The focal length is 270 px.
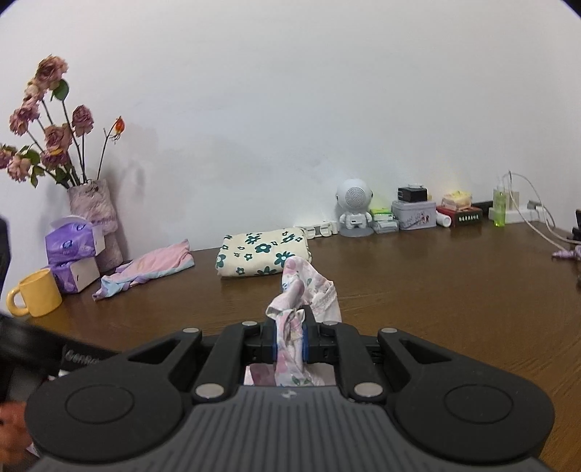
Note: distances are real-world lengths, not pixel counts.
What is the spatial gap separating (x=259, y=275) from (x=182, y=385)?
0.404 m

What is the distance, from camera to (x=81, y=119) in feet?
1.414

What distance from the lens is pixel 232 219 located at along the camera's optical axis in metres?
0.684

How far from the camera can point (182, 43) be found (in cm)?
53.3

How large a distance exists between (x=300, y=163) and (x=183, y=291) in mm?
408

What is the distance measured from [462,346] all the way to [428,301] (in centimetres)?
9.8

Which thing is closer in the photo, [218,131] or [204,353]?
[204,353]

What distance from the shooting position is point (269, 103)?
602mm

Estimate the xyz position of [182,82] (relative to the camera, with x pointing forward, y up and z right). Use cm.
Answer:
(57.2, 42.5, -28.0)

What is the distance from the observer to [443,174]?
0.656 m

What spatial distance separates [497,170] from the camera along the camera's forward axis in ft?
2.113

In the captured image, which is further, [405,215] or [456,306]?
[405,215]

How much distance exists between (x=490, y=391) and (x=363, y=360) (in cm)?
3.8

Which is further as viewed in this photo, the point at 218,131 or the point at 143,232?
the point at 143,232

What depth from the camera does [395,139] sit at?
0.631 metres

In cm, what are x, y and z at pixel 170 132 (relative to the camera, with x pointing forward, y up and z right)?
(61.3, 29.5, -31.3)

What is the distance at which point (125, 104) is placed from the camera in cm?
57.7

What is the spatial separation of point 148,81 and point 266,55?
12.88 inches

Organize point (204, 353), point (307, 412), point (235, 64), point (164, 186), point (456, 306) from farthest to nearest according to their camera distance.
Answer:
point (164, 186) → point (235, 64) → point (456, 306) → point (204, 353) → point (307, 412)

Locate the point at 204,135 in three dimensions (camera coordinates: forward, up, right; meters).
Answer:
(0.621, 0.277, -0.217)

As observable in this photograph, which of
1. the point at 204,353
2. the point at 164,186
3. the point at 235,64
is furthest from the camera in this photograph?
the point at 164,186

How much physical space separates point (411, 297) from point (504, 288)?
15.1cm

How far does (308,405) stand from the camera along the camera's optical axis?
2.04 inches
